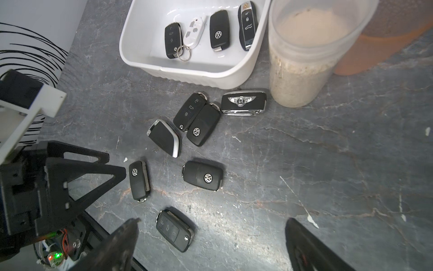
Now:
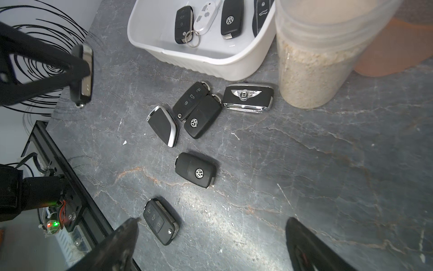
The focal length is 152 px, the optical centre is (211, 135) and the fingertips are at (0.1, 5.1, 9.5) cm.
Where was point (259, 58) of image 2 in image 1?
[251, 67]
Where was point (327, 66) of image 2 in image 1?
[314, 75]
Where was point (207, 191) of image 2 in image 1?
[216, 194]
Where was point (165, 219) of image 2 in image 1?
[180, 227]
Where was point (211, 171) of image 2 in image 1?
[219, 174]
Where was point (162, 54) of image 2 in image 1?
[159, 71]
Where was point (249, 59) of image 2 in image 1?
[243, 70]
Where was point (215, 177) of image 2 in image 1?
[223, 179]
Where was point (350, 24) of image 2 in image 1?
[331, 46]
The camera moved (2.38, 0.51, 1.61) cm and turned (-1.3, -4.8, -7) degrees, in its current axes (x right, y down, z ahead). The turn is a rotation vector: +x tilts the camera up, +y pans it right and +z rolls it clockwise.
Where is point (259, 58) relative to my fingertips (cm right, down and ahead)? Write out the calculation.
Match in image 1: (251, 67)
Lens distortion: small, but non-square pixels can throw off triangulation
Estimated depth ≈ 19.2 cm
Right of the camera ≈ 6.1 cm
Down from the camera ≈ -9.0 cm
Offset = (right, down, depth) − fingertips = (6.1, -9.0, 19.2) − (0.1, 5.1, 9.5) = (6.0, -14.1, 9.7) cm
If I closed now, would that point be between the fingertips? no
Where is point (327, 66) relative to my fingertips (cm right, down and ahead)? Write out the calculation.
Match in image 1: (314, 75)
Lens distortion: small
With the camera's turn undone = (314, 75) rotated by (1.3, 4.8, 7) degrees = (342, 82)
Disparity in y = 82 − 66 = 16 px
Pixels from centre = 82 − 135 = -53 px
Depth = (focal length × move down − pixels from centre × move ahead) / disparity = (152 × 0.51 − (-53) × 1.61) / 16 = (77.52 − (-85.33)) / 16 = 162.85 / 16 = 10.2 cm
Right of the camera ≈ 7.8 cm
Down from the camera ≈ -4.3 cm
Offset = (right, down, depth) − fingertips = (7.8, -4.3, 10.2) − (0.1, 5.1, 9.5) = (7.7, -9.4, 0.7) cm
If I closed now, would that point be between the fingertips? no
